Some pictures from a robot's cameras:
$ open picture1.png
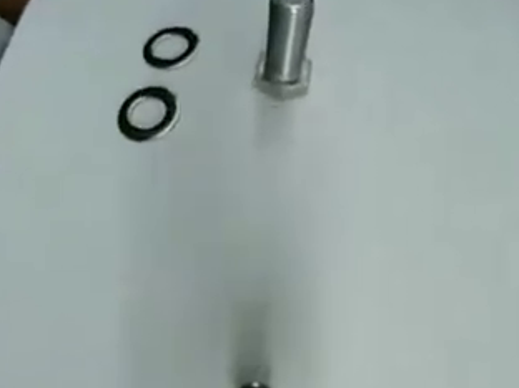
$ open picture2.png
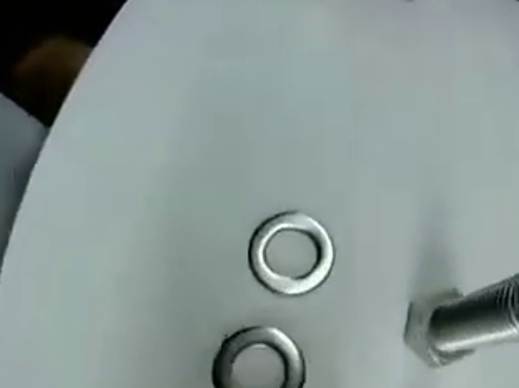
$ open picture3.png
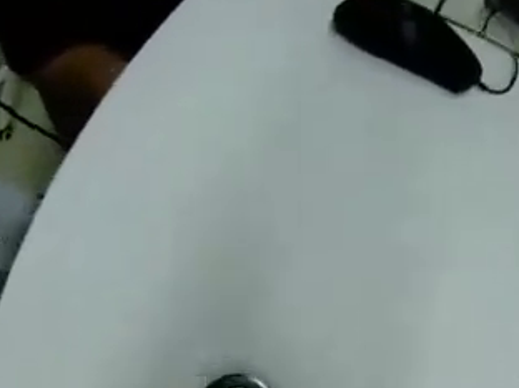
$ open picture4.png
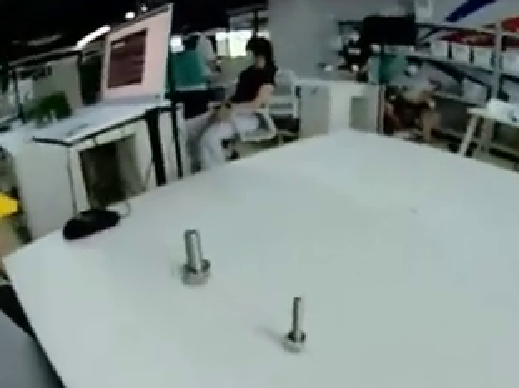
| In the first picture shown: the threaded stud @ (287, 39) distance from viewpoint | 15.3 cm. |
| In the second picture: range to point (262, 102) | 18.5 cm. |
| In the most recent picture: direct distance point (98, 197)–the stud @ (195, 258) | 247.2 cm. |
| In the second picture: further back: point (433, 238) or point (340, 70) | Point (340, 70). |
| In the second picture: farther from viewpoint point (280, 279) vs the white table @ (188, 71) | The white table @ (188, 71). |
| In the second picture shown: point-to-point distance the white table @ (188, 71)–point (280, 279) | 13.3 cm. |
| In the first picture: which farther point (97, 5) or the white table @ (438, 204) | Point (97, 5). |
